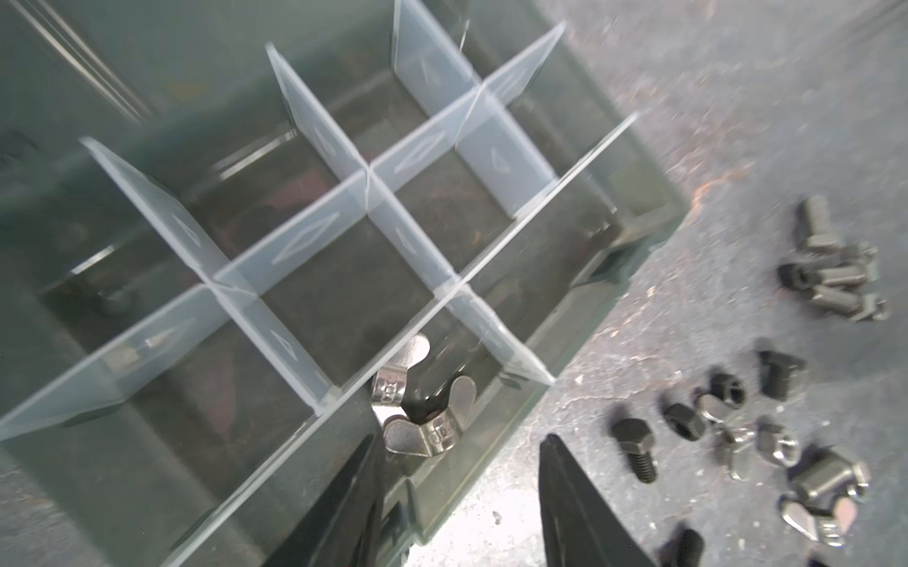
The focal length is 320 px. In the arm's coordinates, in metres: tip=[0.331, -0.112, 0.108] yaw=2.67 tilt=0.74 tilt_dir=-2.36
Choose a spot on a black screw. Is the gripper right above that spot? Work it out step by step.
Black screw: pixel (632, 432)
Where the gripper would land: (413, 408)
Offset right in the picture ≈ 0.137 m
Offset up in the picture ≈ -0.019 m
Picture right, in the arm's axes = (cos(yaw), sin(yaw)) = (cos(2.67), sin(2.67)) = (-0.891, 0.454)
Picture up, in the arm's axes = (-sin(yaw), cos(yaw)) = (-0.454, -0.891)
Move = offset right × picture right + offset up × picture up = 0.137 × (-0.891, 0.454) + (-0.019) × (-0.454, -0.891) = (-0.113, 0.079) m
Goal = tip + move = (0.331, -0.112) + (-0.113, 0.079) = (0.218, -0.033) m
Distance to move = √((-0.113)² + 0.079²) = 0.138 m
Lined up (within 0.02 m)? 0.138 ≥ 0.02, so no
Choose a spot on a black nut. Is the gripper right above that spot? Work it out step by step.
Black nut: pixel (682, 418)
Where the gripper would land: (413, 408)
Offset right in the picture ≈ 0.176 m
Offset up in the picture ≈ -0.012 m
Picture right, in the arm's axes = (cos(yaw), sin(yaw)) = (cos(2.67), sin(2.67)) = (-0.891, 0.454)
Picture up, in the arm's axes = (-sin(yaw), cos(yaw)) = (-0.454, -0.891)
Move = offset right × picture right + offset up × picture up = 0.176 × (-0.891, 0.454) + (-0.012) × (-0.454, -0.891) = (-0.151, 0.091) m
Goal = tip + move = (0.331, -0.112) + (-0.151, 0.091) = (0.180, -0.021) m
Distance to move = √((-0.151)² + 0.091²) = 0.176 m
Lined up (within 0.02 m)? 0.176 ≥ 0.02, so no
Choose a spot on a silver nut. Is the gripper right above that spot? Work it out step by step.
Silver nut: pixel (777, 445)
Where the gripper would land: (413, 408)
Offset right in the picture ≈ 0.267 m
Offset up in the picture ≈ -0.037 m
Picture right, in the arm's axes = (cos(yaw), sin(yaw)) = (cos(2.67), sin(2.67)) = (-0.891, 0.454)
Picture up, in the arm's axes = (-sin(yaw), cos(yaw)) = (-0.454, -0.891)
Move = offset right × picture right + offset up × picture up = 0.267 × (-0.891, 0.454) + (-0.037) × (-0.454, -0.891) = (-0.221, 0.154) m
Goal = tip + move = (0.331, -0.112) + (-0.221, 0.154) = (0.110, 0.042) m
Distance to move = √((-0.221)² + 0.154²) = 0.269 m
Lined up (within 0.02 m)? 0.269 ≥ 0.02, so no
